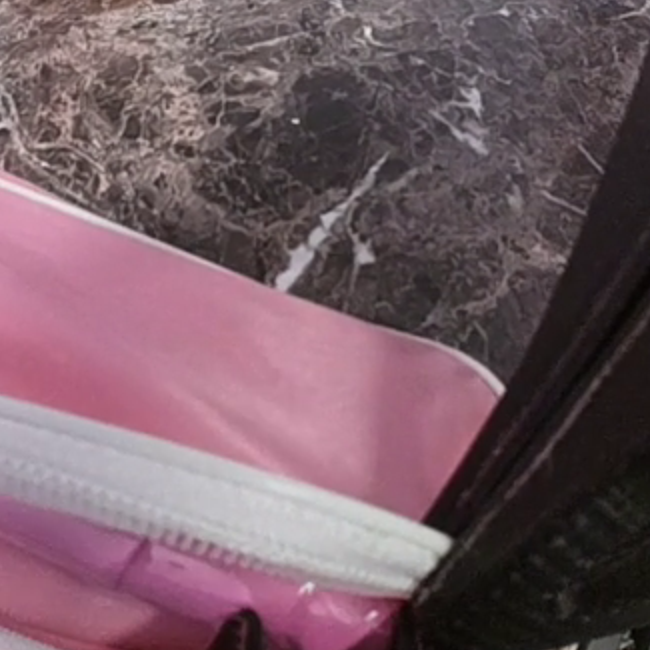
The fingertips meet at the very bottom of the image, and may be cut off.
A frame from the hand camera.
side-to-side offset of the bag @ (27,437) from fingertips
Left by 0.032 m
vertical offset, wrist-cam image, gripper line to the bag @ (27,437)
Up by 0.045 m
